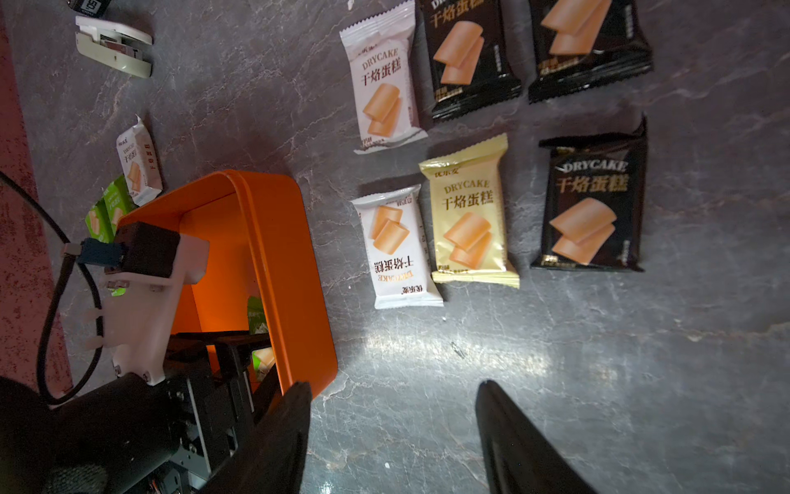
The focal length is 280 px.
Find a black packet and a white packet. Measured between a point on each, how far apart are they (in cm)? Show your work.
Black packet: at (596, 165), depth ~ 14.2 cm
White packet: at (391, 218), depth ~ 19.8 cm
Difference in the image plane ~ 10.8 cm
Depth difference = 19.8 - 14.2 = 5.6 cm
Straight-line distance = sqrt(difference in the image plane**2 + depth difference**2) = sqrt(10.8**2 + 5.6**2) = 12.2 cm
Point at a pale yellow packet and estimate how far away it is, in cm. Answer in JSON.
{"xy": [467, 204], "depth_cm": 17.5}
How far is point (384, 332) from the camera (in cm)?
22.9
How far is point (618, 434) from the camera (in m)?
0.17
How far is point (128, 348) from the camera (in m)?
0.18
